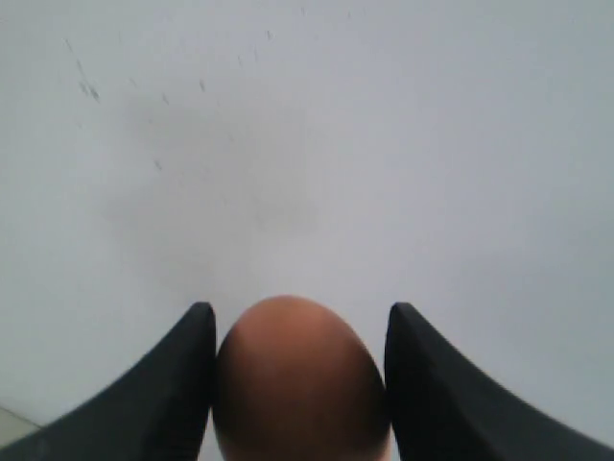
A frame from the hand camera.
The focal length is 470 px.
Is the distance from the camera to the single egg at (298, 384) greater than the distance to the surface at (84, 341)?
No
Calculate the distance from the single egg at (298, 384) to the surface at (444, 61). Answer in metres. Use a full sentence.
A straight line from the single egg at (298, 384) to the surface at (444, 61) would be 0.269 metres long.
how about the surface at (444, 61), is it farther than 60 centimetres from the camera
No
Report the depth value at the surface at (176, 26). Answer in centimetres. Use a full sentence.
The camera is separated from the surface at (176, 26) by 35.3 centimetres.
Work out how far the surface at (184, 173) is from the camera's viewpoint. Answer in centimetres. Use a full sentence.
The camera is separated from the surface at (184, 173) by 37.8 centimetres.
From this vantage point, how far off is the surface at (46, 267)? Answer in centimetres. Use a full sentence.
Seen from the camera, the surface at (46, 267) lies at a depth of 43.7 centimetres.
